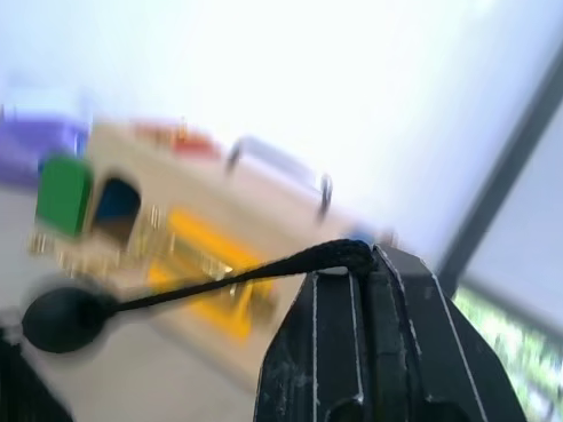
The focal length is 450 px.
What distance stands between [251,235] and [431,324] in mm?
273

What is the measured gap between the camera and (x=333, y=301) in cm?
7.3

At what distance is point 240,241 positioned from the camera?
1.110 feet

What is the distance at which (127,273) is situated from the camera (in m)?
0.385

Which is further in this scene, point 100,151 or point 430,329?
point 100,151

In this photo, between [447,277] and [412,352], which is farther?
[447,277]

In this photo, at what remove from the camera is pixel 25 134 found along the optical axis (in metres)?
0.468

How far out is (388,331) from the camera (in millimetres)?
66

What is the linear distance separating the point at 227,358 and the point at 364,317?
1.041 feet

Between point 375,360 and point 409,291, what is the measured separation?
1.5 cm

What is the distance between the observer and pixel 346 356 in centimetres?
6.4

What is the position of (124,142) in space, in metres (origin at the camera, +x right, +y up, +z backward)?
(-0.126, 0.055, -0.371)

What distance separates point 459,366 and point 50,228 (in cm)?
38.9

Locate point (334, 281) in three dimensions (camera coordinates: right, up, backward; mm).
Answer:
(9, -12, -78)

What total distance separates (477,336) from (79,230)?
0.372 metres

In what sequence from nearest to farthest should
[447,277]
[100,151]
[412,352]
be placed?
[412,352], [100,151], [447,277]

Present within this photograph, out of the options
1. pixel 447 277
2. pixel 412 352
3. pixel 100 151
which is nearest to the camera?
pixel 412 352

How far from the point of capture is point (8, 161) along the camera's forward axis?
45.5cm

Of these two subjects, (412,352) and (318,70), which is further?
(318,70)

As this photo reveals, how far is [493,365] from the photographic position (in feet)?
0.202

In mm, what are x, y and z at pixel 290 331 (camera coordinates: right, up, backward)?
(2, -19, -72)

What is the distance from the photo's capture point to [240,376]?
0.360 m

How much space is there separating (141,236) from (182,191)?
2.17 inches
